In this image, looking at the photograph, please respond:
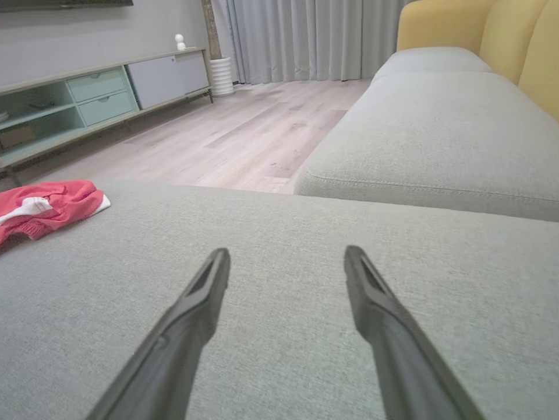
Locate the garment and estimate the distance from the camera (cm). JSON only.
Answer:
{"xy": [3, 225], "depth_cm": 37.8}

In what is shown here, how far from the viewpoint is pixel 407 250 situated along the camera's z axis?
28.4cm

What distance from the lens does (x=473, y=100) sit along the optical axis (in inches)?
30.77

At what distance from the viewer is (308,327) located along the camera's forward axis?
21.7cm

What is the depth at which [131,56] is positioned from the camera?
248.6 centimetres

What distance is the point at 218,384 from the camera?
18.8 cm

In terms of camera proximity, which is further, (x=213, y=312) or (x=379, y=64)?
(x=379, y=64)

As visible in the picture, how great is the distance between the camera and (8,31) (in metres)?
1.723

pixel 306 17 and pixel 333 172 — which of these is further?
pixel 306 17

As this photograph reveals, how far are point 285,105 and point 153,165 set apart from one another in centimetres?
136.7

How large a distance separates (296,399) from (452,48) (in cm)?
244.1

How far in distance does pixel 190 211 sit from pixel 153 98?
2.288 metres

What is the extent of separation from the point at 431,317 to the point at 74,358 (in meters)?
0.285

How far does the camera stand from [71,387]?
20.0 cm

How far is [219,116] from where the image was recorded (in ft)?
8.170

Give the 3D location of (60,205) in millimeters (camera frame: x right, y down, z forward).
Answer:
(-312, -7, 408)

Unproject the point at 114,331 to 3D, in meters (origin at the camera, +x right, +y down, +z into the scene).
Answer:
(-0.141, 0.103, 0.236)

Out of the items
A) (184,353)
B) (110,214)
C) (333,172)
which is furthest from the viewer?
(333,172)
